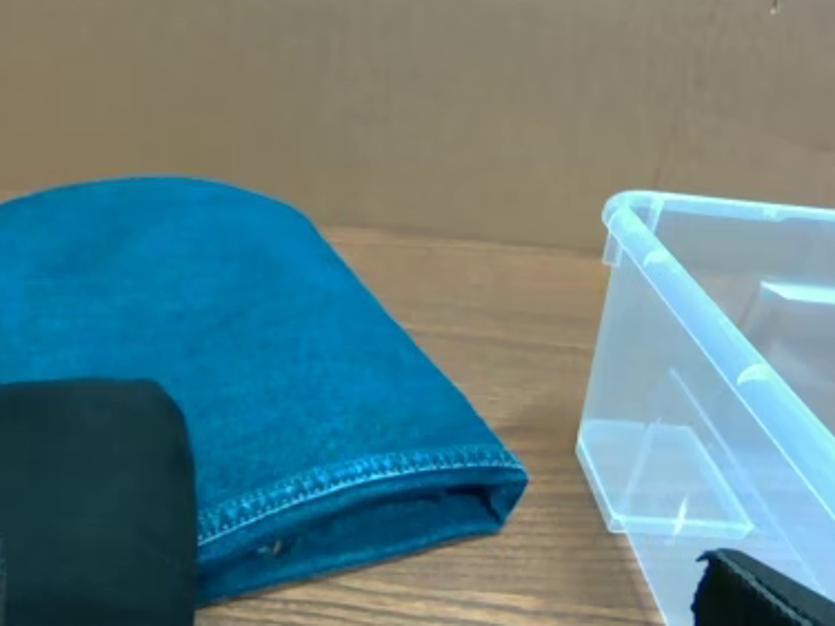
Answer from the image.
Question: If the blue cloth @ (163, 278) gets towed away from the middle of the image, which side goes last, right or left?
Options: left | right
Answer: right

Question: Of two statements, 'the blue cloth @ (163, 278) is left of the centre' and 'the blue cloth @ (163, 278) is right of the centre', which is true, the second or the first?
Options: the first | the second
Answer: the first

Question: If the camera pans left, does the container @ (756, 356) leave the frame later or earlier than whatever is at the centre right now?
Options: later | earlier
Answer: earlier

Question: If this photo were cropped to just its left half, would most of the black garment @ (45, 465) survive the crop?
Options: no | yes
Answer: yes

